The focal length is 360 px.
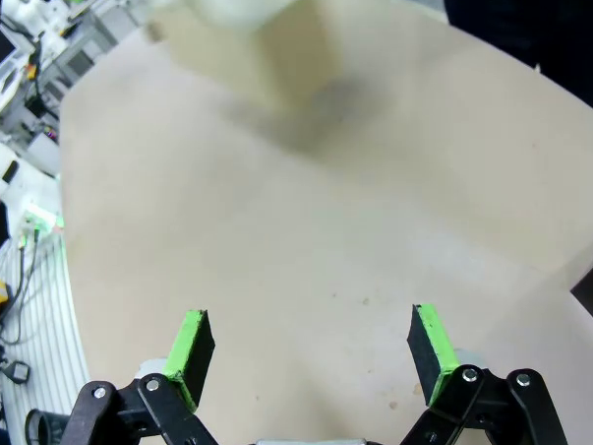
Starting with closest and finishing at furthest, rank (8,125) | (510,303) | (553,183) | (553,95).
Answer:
(510,303), (553,183), (553,95), (8,125)

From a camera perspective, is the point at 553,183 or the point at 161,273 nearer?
the point at 553,183

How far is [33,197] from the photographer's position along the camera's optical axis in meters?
0.674

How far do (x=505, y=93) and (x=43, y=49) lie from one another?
7.411ft

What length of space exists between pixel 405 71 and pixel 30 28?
2.104 metres

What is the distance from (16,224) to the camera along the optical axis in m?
0.684

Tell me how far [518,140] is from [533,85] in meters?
0.085

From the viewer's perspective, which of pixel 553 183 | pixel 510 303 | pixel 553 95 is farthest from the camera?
pixel 553 95

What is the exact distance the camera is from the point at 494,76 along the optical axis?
1.068 feet

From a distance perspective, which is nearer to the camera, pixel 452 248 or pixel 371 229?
pixel 452 248

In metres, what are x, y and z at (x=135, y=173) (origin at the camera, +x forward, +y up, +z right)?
(0.461, 0.068, -0.223)

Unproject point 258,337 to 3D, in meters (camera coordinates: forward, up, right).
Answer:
(0.290, -0.096, -0.032)

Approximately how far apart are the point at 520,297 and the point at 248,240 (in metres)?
0.243

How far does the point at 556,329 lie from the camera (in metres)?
0.206

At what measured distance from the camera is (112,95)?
0.625 m

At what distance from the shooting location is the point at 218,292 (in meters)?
0.323

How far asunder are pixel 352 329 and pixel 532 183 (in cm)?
19.8

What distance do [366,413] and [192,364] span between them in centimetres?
17.4

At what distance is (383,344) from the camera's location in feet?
0.826

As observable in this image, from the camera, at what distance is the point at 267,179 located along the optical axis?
0.366 m

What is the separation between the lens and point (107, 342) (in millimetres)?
345

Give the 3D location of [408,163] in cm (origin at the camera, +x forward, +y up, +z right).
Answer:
(31.5, 5.4, 10.2)
